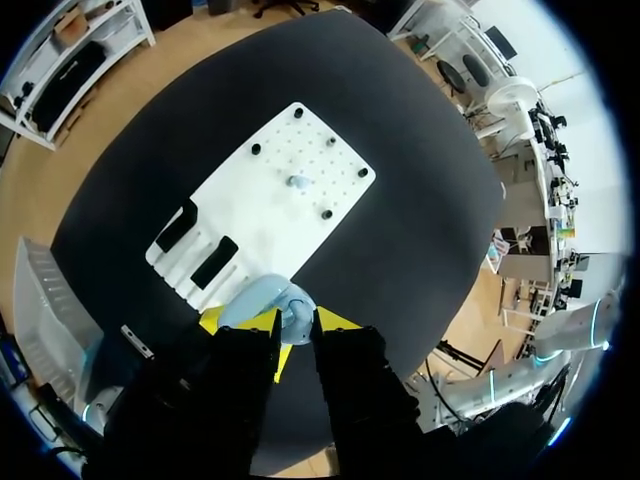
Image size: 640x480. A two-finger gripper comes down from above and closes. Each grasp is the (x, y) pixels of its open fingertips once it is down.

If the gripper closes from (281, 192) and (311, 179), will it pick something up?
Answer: Yes

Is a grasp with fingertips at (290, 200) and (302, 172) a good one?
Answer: Yes

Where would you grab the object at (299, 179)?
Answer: [[291, 198], [300, 173]]

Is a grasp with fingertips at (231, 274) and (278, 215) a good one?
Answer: No

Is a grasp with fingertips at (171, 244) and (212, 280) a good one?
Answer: No

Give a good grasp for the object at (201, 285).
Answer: [[203, 249], [230, 274]]

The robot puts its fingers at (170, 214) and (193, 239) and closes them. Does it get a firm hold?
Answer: Yes

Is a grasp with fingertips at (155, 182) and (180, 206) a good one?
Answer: No

